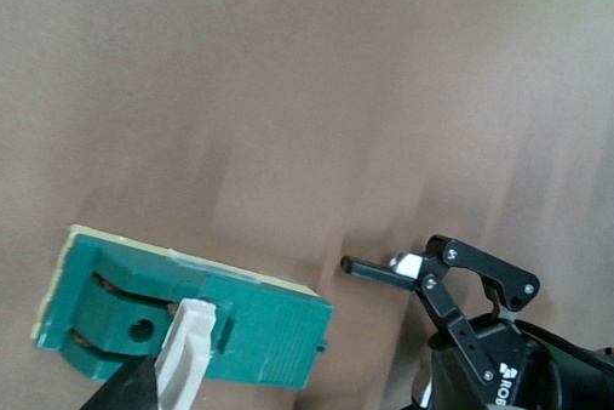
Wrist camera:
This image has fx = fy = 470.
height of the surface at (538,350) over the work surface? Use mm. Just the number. 70
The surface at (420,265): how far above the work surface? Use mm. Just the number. 29
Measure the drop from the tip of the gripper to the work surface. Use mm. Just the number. 76
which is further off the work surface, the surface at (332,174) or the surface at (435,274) surface at (435,274)
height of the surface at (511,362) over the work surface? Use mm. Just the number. 66
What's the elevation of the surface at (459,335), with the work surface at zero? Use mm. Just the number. 51
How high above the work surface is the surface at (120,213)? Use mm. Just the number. 0
